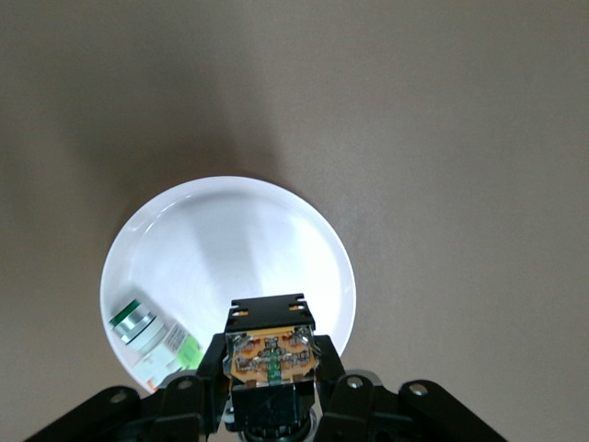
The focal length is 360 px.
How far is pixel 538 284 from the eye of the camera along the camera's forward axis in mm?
289

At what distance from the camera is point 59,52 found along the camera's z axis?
0.786 ft

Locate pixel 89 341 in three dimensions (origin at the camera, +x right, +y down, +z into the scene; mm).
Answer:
(-160, 92, 273)

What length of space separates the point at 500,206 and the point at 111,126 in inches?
11.65

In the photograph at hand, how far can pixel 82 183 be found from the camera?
25.4 centimetres

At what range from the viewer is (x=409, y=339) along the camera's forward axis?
29.0 cm

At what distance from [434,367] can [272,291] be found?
152mm

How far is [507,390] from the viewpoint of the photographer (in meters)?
0.303

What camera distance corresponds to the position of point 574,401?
308 mm

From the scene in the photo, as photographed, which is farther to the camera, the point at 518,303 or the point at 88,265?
the point at 518,303

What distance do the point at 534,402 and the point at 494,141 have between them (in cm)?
22.8

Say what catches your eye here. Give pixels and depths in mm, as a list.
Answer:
- orange switch [271, 355]: 131 mm
- pink plate [230, 244]: 264 mm

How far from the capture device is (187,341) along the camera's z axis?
26.4cm

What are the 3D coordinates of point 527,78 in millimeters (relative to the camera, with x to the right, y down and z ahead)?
(172, -107, 262)

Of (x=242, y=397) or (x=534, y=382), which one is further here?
(x=534, y=382)

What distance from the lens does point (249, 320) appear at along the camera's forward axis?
140 millimetres

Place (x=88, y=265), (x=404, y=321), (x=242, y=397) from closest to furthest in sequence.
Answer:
(x=242, y=397) → (x=88, y=265) → (x=404, y=321)

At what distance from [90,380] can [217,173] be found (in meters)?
0.193
